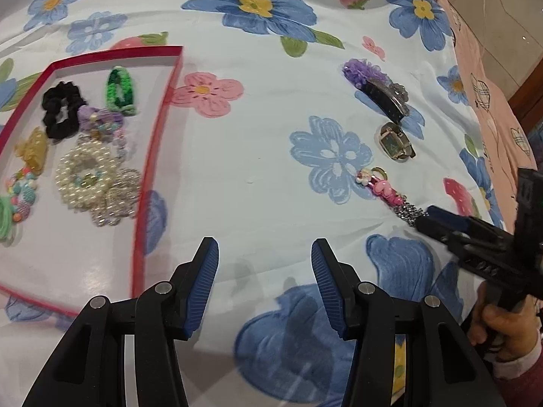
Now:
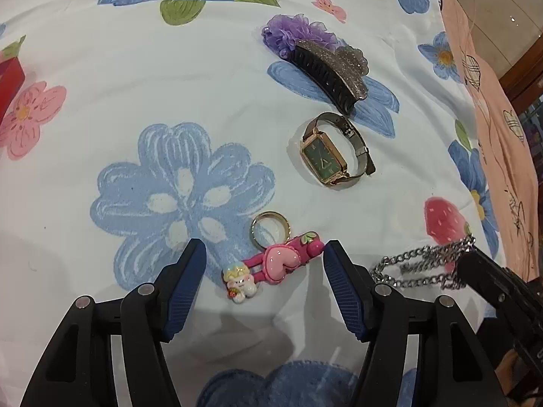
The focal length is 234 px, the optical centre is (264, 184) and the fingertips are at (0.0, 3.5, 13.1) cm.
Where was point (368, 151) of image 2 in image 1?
[411, 145]
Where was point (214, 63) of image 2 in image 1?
[327, 87]
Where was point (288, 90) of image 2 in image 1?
[368, 107]
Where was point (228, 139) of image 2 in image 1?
[349, 129]
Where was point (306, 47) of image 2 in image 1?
[373, 83]
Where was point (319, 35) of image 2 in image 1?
[378, 75]
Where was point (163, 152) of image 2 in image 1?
[323, 130]
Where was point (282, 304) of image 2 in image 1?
[389, 209]
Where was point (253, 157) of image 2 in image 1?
[361, 140]
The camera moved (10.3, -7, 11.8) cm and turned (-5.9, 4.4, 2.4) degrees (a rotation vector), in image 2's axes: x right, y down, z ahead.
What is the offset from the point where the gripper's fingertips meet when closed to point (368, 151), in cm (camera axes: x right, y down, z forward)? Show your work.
In image 1: (411, 145)
Lens distortion: too large to triangulate
Depth by eye ~ 17.9 cm
Right of the camera ~ 8.6 cm
Down from the camera ~ -2.7 cm
From the fingertips = (right, down, depth) - fingertips = (8.6, -2.7, 17.9) - (0.0, 3.5, 13.1) = (8.6, -6.2, 4.8) cm
Between the fingers? no
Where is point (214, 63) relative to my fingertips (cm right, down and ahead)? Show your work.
In image 1: (327, 87)
Lens distortion: too large to triangulate
Depth by eye ~ 17.6 cm
Right of the camera ~ -4.3 cm
Down from the camera ~ -10.3 cm
From the fingertips = (right, down, depth) - fingertips = (-4.3, -10.3, 17.6) - (0.0, 3.5, 13.1) = (-4.3, -13.8, 4.5) cm
Between the fingers? no
